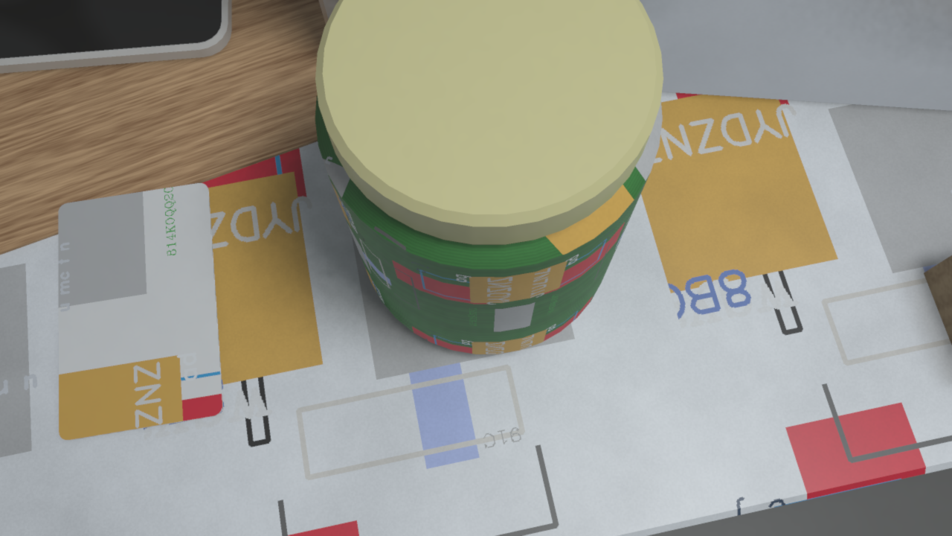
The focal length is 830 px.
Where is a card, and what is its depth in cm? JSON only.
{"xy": [137, 313], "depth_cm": 28.7}
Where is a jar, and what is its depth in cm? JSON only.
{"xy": [488, 155], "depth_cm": 18.3}
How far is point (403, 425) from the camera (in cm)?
27.6
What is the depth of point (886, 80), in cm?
29.7
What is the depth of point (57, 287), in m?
0.29
